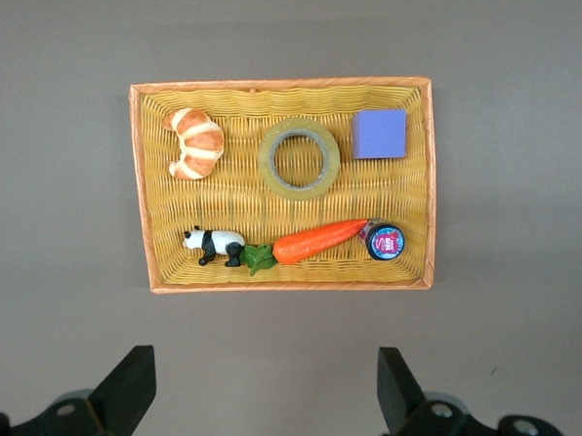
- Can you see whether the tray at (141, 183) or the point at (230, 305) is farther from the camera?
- the point at (230, 305)
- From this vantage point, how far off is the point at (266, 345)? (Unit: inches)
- 23.5 inches
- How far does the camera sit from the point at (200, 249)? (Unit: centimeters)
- 56.3 centimeters
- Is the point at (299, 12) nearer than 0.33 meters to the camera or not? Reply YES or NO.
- NO
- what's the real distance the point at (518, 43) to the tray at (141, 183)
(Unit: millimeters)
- 565 millimeters
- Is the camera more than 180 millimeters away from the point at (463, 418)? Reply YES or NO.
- NO
